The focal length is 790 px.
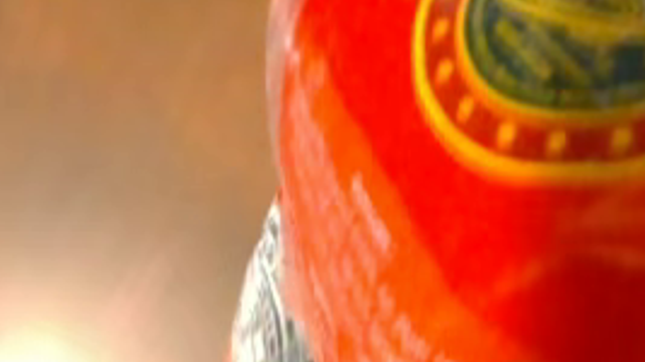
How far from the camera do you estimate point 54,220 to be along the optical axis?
1.221ft

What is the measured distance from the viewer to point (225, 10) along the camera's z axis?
384mm

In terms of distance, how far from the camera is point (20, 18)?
379 mm

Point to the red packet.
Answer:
(607, 66)

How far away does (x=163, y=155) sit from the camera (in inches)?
14.85

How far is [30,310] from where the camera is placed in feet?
1.209

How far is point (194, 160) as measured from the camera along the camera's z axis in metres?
0.378

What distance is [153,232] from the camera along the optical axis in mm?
374

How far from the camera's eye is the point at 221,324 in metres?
0.372
